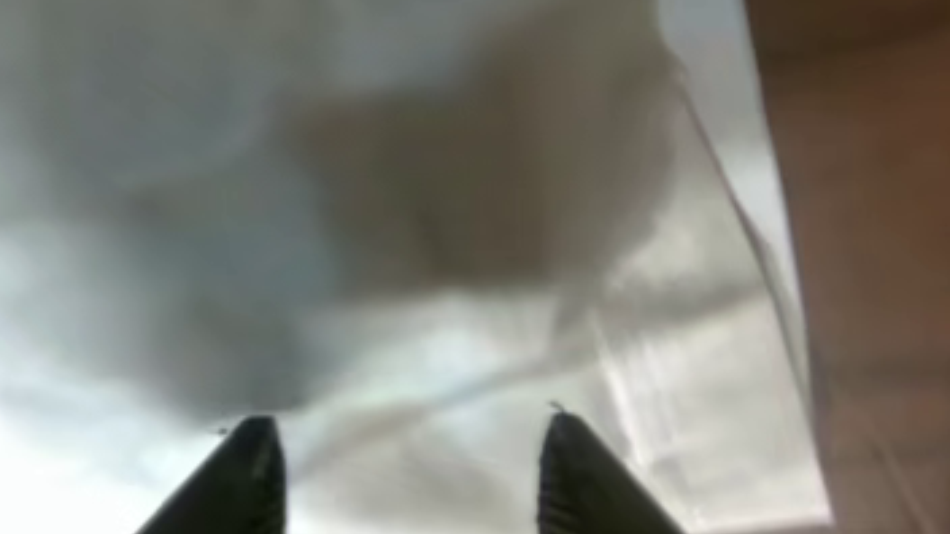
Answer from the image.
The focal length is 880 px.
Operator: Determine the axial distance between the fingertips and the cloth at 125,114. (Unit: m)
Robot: 0.033 m
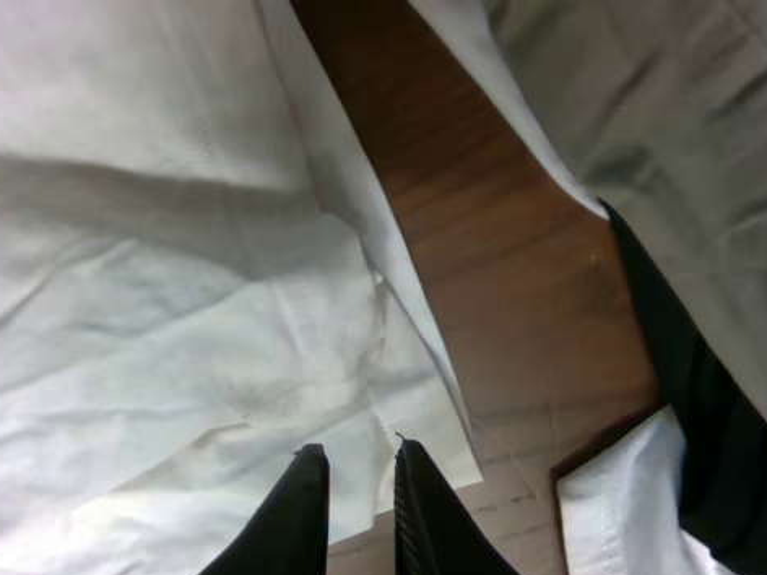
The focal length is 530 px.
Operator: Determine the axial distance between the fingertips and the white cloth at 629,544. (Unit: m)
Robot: 0.062 m
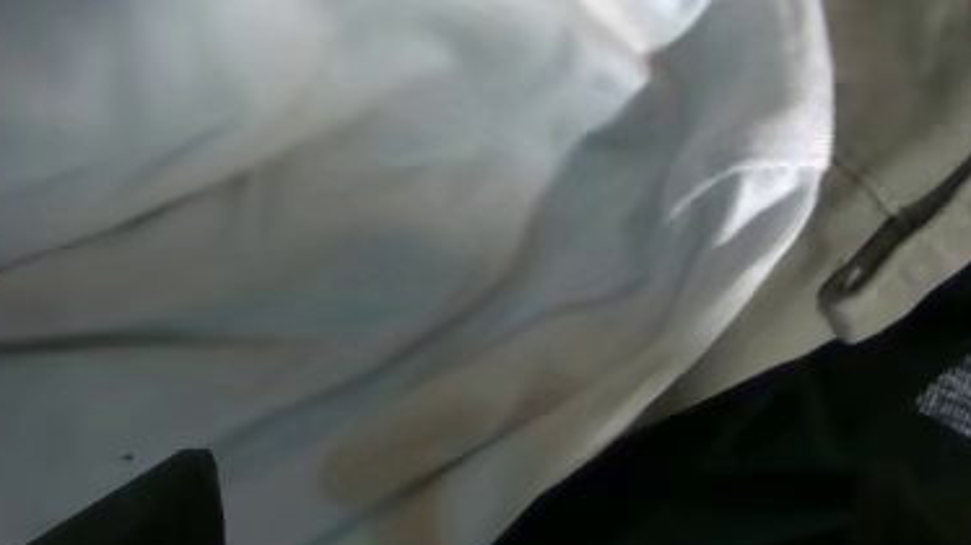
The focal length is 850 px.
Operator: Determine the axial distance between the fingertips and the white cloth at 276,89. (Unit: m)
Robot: 0.038 m
